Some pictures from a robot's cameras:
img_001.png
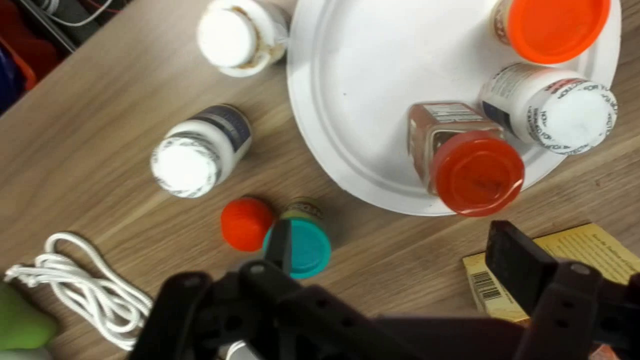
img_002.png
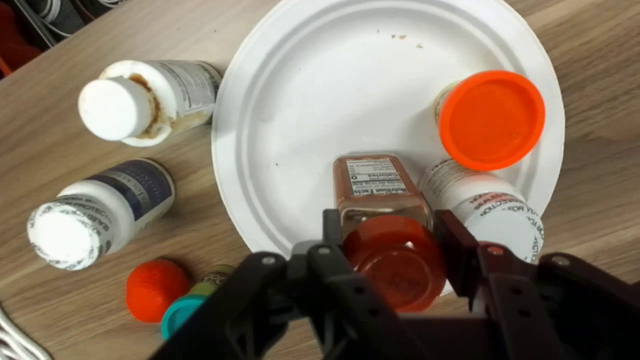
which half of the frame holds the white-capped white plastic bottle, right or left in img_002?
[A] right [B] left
B

